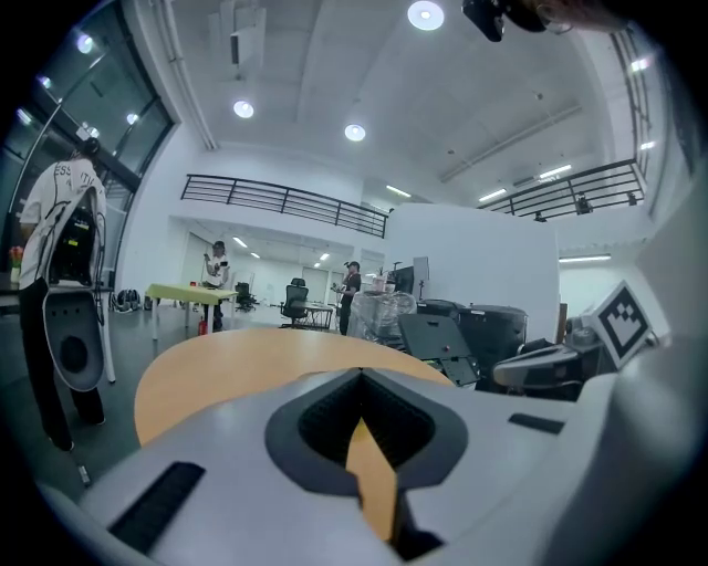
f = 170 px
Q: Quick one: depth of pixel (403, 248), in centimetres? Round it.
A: Pixel (403, 248) sits about 366 cm away.
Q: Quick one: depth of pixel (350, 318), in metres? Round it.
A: Roughly 1.83 m from the viewpoint.
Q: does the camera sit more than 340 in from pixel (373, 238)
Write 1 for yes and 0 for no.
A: 0
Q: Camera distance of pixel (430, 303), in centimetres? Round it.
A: Around 183 cm.
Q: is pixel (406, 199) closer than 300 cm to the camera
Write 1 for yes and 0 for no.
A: 0
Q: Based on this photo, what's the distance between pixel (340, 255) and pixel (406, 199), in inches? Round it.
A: Roughly 128 in in a straight line.
